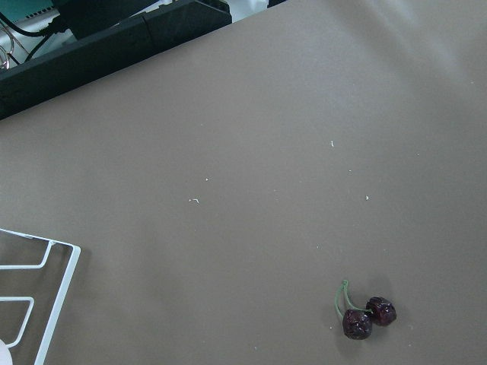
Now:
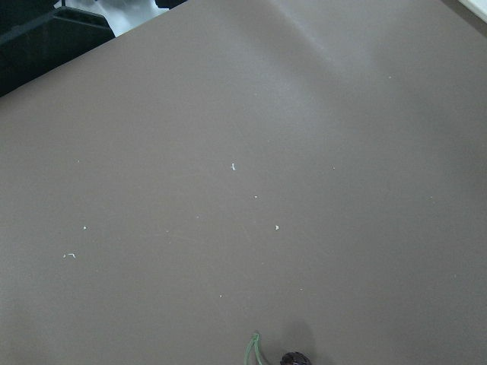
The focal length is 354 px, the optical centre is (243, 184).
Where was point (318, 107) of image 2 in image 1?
[407, 101]
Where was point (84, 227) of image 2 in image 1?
[206, 179]
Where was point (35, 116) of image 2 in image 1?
[165, 83]
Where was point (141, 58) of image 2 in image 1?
[255, 42]
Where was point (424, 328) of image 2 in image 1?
[486, 293]
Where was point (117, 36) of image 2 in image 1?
[235, 21]
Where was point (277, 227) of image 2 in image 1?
[367, 198]
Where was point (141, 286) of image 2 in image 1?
[252, 231]
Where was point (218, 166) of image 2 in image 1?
[318, 142]
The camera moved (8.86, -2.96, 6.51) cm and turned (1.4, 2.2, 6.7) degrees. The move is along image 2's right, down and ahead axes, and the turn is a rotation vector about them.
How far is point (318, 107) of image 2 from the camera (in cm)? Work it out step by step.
Match in image 1: (407, 101)
Lens distortion: small
With the camera's turn undone = (407, 101) rotated by (-1.4, -2.2, -6.7) degrees = (380, 94)
Shift in x = 380 − 318 = 62 px
Pixels from centre = 380 − 243 = 137 px
Depth = (focal length × move right − pixels from centre × move ahead) / shift = (354 × 8.86 − 137 × 6.51) / 62 = (3136.44 − 891.87) / 62 = 2244.57 / 62 = 36.2 cm
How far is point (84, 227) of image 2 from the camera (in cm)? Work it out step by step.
Match in image 1: (206, 179)
Lens distortion: small
With the camera's turn undone = (206, 179) rotated by (-1.4, -2.2, -6.7) degrees = (192, 193)
Shift in x = 192 − 84 = 108 px
Pixels from centre = 192 − 243 = -51 px
Depth = (focal length × move right − pixels from centre × move ahead) / shift = (354 × 8.86 − (-51) × 6.51) / 108 = (3136.44 − (-332.01)) / 108 = 3468.45 / 108 = 32.1 cm
